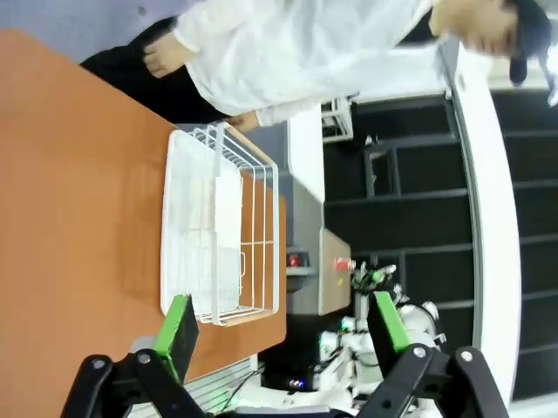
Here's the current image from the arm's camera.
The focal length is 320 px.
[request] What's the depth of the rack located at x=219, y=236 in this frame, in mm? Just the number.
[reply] 592
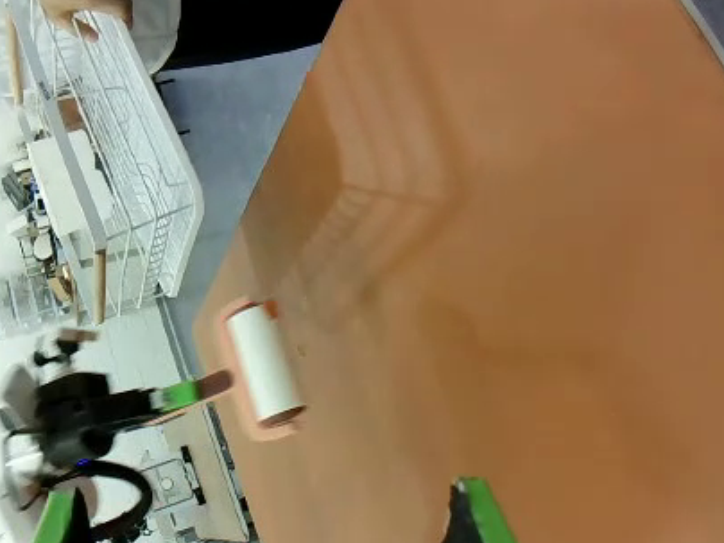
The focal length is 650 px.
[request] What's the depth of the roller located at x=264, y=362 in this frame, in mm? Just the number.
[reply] 589
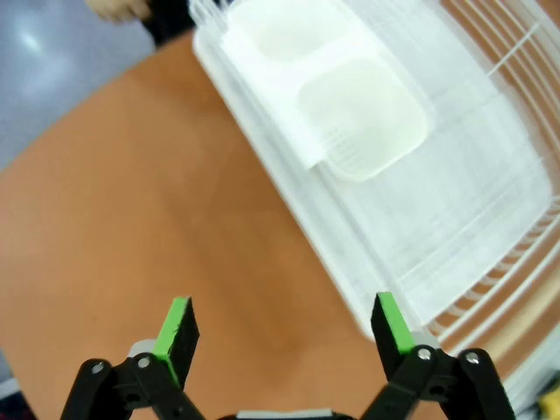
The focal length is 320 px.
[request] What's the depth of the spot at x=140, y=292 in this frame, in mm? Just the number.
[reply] 308
